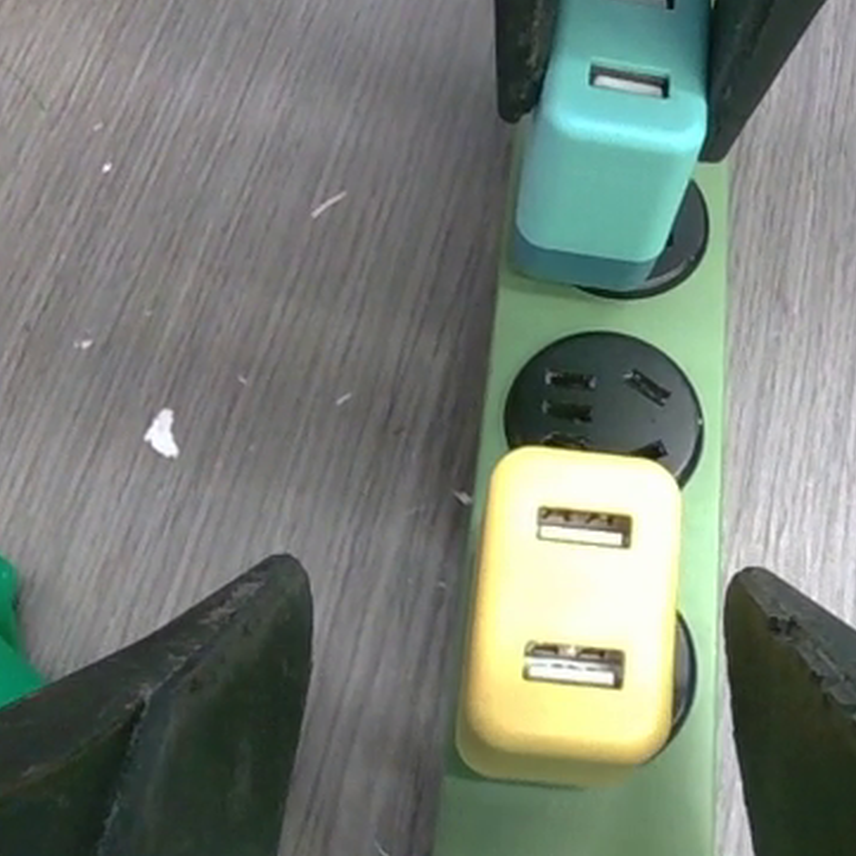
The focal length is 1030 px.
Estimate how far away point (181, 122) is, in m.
0.238
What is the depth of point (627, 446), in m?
0.186
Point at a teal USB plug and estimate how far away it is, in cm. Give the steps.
Position in the image: (620, 117)
Endpoints: (538, 102), (703, 137)
Size in pixels = sqrt((703 - 538)^2 + (137 - 102)^2) = 169 px
Real size ≈ 2.5 cm
Distance from the camera = focal length * real size / size in pixels = 1030 * 2.5 / 169 = 15.2 cm
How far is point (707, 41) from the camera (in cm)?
16.1
